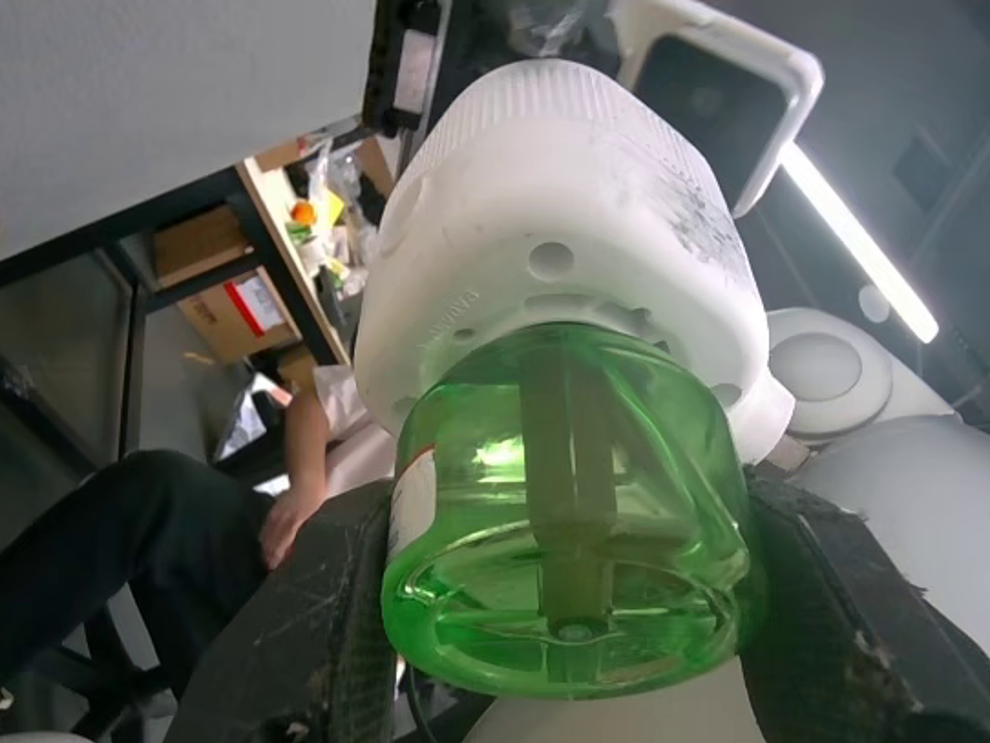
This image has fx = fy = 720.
the green liquid bottle camera range - 7.1 cm.
gripper opening for the green liquid bottle - 3.7 cm.
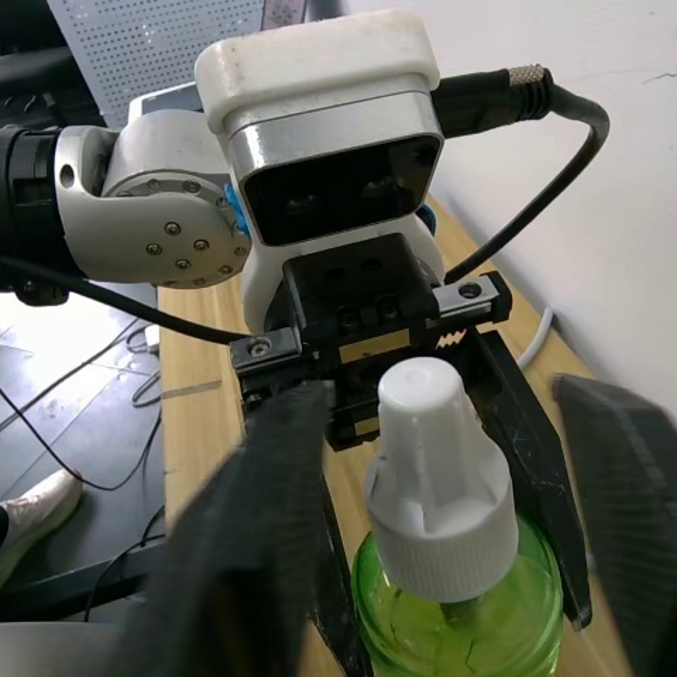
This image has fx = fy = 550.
the white cap at (x=439, y=485) camera range - 9.7 cm.
gripper opening for the white cap at (x=439, y=485) - 2.7 cm.
